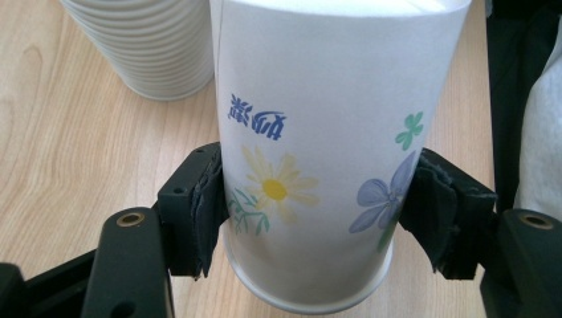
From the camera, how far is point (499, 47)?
27.8 cm.
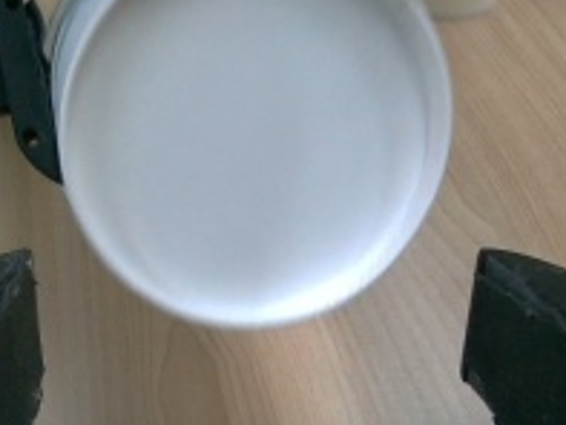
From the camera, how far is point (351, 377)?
22.2 cm.
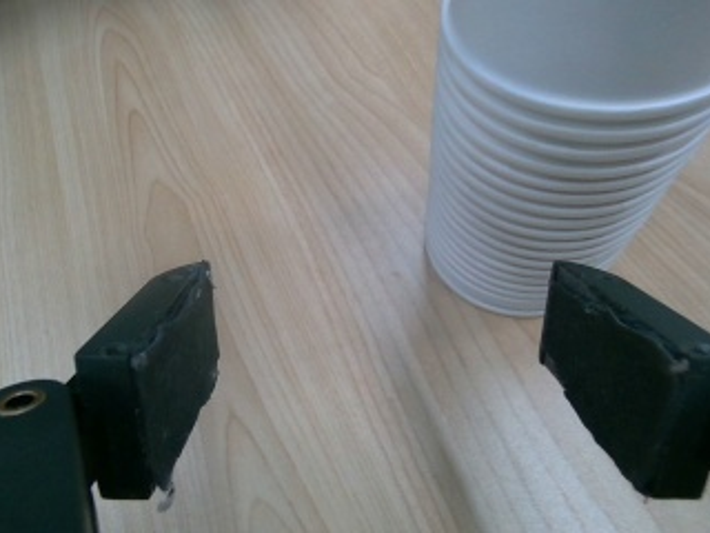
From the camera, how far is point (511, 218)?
13.8 cm.
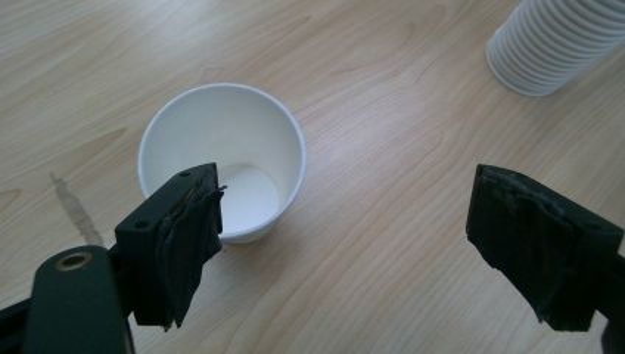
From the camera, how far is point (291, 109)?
24.2 cm.
